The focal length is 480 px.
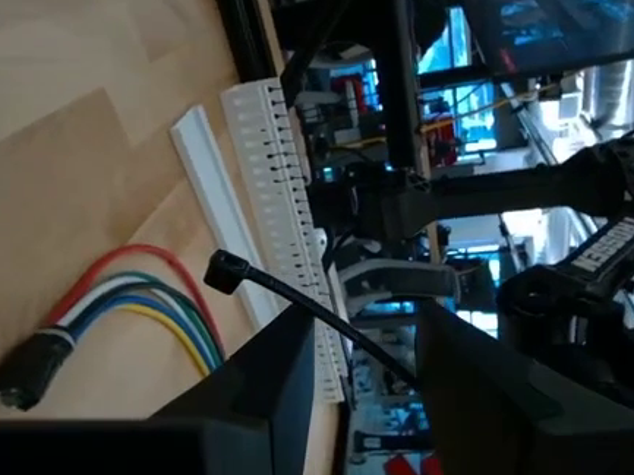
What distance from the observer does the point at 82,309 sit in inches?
9.35

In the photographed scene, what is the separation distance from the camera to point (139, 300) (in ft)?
0.971

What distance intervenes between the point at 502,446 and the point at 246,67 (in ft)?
1.629

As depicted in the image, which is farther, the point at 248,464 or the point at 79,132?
the point at 79,132

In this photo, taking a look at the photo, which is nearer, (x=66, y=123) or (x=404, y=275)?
(x=66, y=123)

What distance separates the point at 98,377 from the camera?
0.873 ft

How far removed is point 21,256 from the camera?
0.727ft

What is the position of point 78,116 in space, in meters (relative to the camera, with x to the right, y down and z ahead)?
(-0.134, -0.068, 0.267)

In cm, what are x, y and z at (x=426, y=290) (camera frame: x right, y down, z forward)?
(61.0, 29.3, 265.4)

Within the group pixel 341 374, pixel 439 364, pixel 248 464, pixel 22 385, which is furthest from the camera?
pixel 341 374

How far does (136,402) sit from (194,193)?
0.168 meters

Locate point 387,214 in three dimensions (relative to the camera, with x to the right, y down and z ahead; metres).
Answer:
(0.079, -0.027, 0.540)

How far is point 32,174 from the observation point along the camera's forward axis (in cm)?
23.2

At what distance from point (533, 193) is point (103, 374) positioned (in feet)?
1.469

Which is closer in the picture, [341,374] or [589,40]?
[341,374]

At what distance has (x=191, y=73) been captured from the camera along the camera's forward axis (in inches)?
15.93

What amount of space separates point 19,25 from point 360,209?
396 millimetres

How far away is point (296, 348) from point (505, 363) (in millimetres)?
32

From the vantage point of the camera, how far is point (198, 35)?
1.394 feet

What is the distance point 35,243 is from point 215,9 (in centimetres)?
33.1

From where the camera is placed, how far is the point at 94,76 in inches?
11.12

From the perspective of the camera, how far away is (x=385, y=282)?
2579mm

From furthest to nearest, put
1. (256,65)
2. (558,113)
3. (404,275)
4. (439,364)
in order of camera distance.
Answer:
(558,113) > (404,275) > (256,65) > (439,364)
